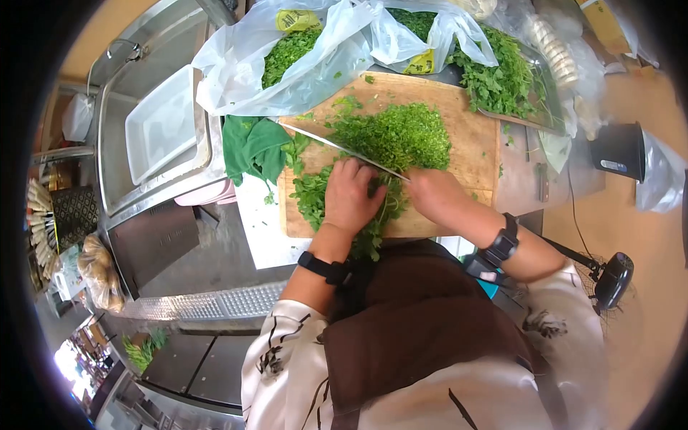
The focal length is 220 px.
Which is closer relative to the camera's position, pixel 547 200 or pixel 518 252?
pixel 518 252

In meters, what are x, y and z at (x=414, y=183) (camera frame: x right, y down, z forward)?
(0.100, -0.045, 0.306)

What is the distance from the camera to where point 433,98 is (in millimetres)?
386

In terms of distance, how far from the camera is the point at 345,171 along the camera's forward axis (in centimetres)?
34.6

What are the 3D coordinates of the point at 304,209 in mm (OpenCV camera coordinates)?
(-72, -10, 399)

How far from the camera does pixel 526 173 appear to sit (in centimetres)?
45.0

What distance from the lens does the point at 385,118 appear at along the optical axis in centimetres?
38.5

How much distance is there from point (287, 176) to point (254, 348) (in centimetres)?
30.2

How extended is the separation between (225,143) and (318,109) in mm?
201

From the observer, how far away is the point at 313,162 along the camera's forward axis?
0.41m

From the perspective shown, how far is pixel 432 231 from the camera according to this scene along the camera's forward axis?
43.7 cm

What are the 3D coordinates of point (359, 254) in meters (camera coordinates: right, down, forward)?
(0.027, 0.072, 0.403)

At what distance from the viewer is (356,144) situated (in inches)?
15.39

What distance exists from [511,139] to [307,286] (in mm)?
586

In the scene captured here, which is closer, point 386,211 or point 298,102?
point 298,102

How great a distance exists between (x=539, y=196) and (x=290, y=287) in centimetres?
68.5

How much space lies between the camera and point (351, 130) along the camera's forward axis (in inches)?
15.27

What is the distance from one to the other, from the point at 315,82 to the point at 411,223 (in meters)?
0.34

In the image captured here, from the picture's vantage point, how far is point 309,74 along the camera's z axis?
33.0 cm

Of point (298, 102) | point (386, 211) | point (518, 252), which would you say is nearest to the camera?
point (518, 252)

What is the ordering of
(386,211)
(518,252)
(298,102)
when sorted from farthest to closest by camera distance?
(386,211)
(298,102)
(518,252)

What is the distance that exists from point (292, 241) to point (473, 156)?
0.44 meters
